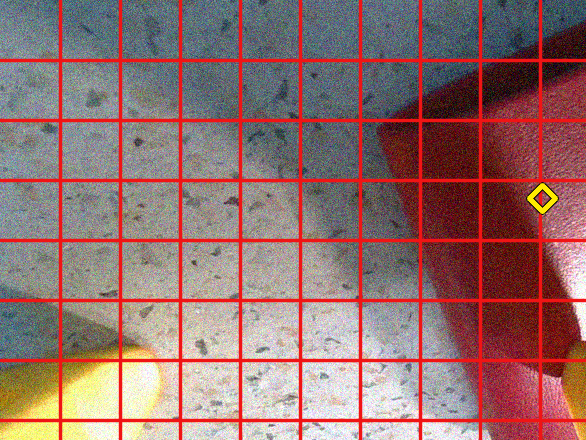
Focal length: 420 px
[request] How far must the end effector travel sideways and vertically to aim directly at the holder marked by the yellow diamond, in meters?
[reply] Before approaching the holder marked by the yellow diamond, the arm must first move 0.031m to the right and 0.042m up.
